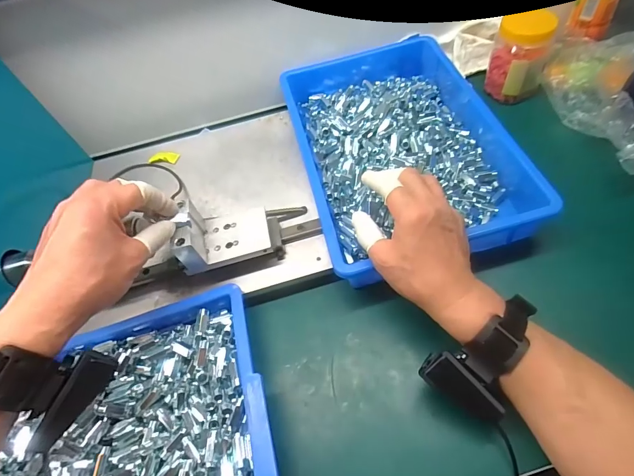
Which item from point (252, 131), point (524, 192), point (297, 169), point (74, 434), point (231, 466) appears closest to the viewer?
point (231, 466)

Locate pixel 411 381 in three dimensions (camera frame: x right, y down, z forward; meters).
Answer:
(0.093, 0.139, 0.360)

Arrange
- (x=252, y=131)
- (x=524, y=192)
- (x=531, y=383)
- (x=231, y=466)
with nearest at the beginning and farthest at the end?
(x=531, y=383), (x=231, y=466), (x=524, y=192), (x=252, y=131)

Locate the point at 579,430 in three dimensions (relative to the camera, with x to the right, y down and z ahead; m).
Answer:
(0.189, 0.138, 0.256)

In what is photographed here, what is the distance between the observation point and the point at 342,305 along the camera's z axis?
414 millimetres

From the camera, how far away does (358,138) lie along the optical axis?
0.507 m

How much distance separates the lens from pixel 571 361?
27.9 centimetres

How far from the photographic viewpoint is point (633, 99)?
0.444m

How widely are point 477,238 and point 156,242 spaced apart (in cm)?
33.8

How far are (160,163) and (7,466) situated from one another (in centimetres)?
36.9

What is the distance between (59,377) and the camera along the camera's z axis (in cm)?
28.5

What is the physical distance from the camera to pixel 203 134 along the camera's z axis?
0.591 m

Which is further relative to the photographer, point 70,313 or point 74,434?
point 74,434

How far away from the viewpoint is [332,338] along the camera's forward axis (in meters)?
0.398

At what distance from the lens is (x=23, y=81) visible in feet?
1.587

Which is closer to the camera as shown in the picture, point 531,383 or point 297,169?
point 531,383

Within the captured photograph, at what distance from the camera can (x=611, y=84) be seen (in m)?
0.508

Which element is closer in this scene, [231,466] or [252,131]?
[231,466]

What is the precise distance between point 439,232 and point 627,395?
0.186 metres

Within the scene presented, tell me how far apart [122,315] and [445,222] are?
357mm

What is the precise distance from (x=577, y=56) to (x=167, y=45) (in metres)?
0.572

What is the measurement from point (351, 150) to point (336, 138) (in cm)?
2.8

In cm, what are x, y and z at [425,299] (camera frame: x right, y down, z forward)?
(9.4, 5.4, 31.9)
